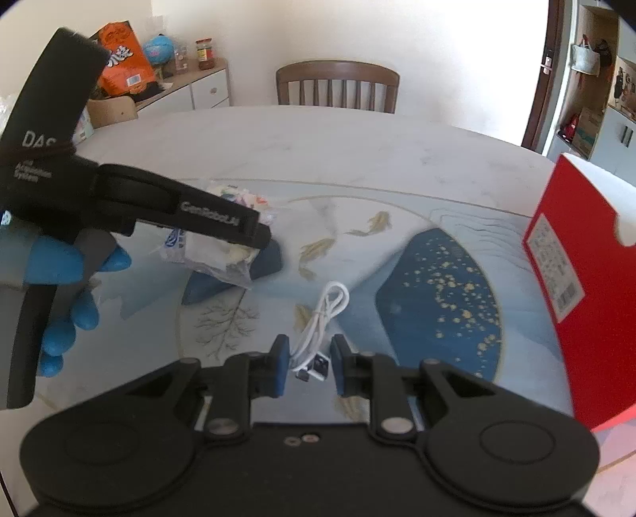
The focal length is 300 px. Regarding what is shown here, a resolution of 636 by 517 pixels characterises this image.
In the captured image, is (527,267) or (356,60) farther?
(356,60)

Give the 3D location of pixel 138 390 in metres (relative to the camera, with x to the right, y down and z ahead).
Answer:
(-0.049, 0.033, 0.068)

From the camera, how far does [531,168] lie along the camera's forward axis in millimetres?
386

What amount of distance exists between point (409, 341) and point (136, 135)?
61.3cm

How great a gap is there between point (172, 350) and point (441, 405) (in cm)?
17.1

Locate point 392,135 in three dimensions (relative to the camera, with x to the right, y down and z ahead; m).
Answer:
(0.127, -0.214, 0.418)

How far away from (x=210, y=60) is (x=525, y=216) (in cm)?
120.0

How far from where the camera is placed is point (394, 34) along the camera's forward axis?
31.64 inches

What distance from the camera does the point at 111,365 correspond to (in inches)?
6.59

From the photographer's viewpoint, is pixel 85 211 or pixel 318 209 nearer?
pixel 85 211

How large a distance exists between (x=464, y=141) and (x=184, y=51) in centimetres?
117.8

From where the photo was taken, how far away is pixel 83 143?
20.24 inches

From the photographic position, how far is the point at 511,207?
11.76 inches

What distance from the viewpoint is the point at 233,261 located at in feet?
0.65

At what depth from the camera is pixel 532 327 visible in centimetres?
18.6

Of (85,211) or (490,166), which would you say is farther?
(490,166)

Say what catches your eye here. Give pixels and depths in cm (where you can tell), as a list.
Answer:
- packet [217, 259]: 19.5 cm
- printed mat [437, 278]: 22.2 cm
- coiled white USB cable [324, 314]

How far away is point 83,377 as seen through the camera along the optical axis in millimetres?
158
